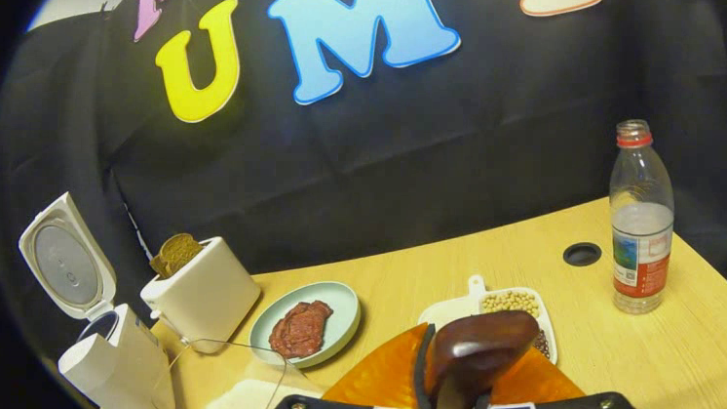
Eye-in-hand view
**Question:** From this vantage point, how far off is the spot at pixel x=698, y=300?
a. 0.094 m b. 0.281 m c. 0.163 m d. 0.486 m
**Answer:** c.

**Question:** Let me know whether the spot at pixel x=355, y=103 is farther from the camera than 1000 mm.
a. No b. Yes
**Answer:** a.

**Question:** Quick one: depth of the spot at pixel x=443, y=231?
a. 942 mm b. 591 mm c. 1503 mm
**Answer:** b.

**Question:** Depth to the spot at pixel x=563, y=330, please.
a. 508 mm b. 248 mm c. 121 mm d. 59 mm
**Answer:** b.

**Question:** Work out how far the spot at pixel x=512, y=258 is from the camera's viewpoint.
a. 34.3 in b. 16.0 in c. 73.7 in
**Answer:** b.

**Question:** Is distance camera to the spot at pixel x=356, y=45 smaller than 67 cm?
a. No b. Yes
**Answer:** b.

